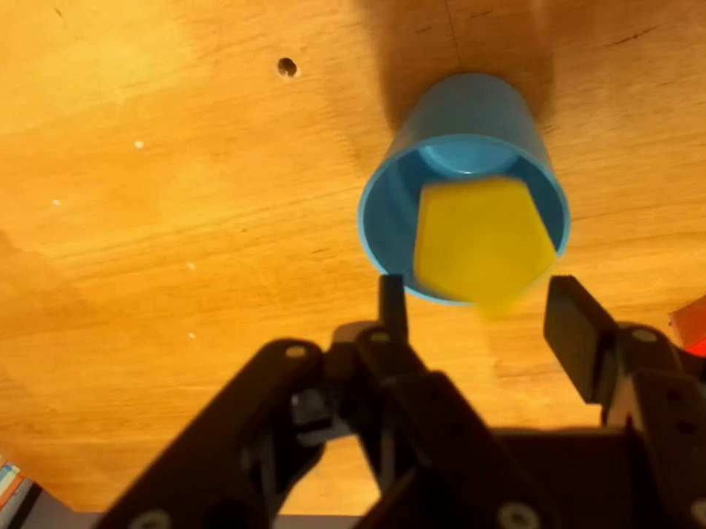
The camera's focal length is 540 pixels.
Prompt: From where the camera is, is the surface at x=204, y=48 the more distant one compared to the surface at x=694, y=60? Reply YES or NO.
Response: YES

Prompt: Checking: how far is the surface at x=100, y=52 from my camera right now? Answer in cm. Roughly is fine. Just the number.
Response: 28

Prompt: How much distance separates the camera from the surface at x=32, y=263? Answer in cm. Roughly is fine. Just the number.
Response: 39

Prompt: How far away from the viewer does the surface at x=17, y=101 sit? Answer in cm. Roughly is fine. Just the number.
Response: 31

